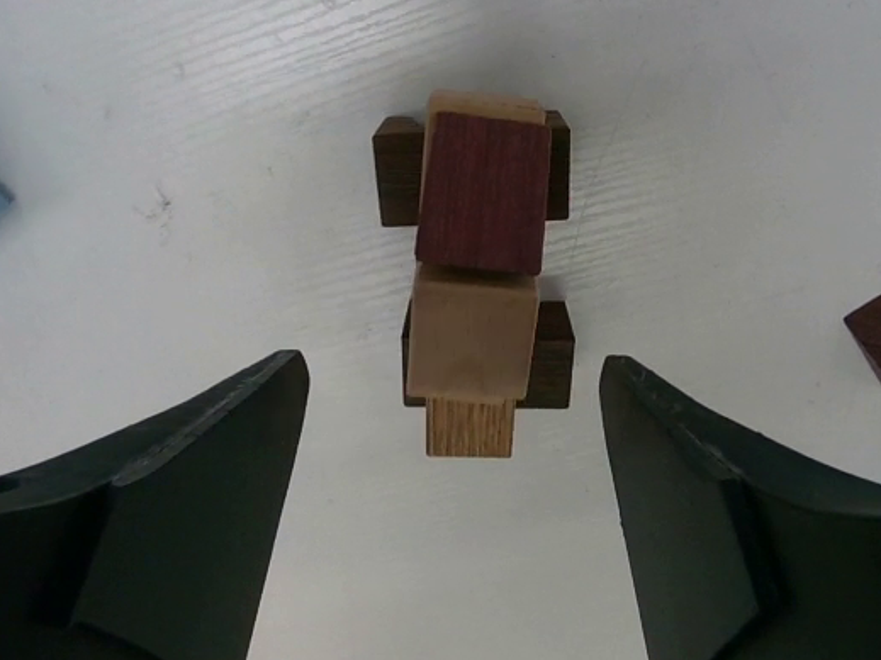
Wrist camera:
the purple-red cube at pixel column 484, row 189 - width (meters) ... 0.029
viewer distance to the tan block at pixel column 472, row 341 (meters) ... 0.160
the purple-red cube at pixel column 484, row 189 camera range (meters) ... 0.159
